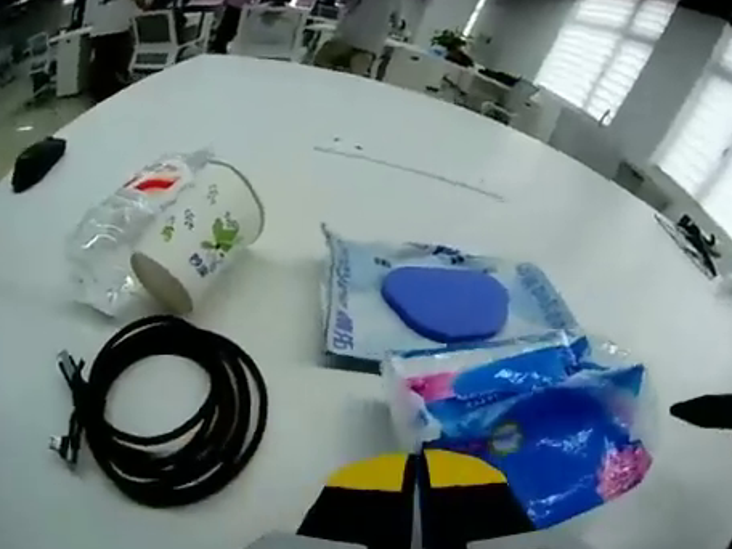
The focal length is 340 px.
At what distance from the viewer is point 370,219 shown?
336 millimetres

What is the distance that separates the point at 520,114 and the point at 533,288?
3.010 metres

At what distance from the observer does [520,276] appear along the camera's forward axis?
0.296 m

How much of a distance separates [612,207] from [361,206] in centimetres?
76.8

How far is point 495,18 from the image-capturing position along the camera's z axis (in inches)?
172.84

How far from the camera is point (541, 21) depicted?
11.382 ft

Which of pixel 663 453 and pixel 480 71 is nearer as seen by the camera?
pixel 663 453

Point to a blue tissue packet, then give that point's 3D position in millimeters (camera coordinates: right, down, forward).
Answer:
[533,419], at (75, 66, 130)

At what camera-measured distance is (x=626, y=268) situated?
46.8 cm

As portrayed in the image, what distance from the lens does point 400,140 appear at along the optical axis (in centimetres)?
52.7

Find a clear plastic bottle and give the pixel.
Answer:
(116, 223)

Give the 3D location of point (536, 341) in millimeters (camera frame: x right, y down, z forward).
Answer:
(94, 36, 168)

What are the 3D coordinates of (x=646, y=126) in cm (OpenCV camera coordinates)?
(232.0, -137.3, 197.0)

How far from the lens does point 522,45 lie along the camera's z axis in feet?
12.865

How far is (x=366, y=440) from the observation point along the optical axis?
0.177m

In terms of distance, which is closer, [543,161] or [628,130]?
[543,161]

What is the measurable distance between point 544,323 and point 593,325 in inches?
4.52

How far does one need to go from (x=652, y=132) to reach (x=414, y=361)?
3.175m

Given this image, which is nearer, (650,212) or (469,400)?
(469,400)
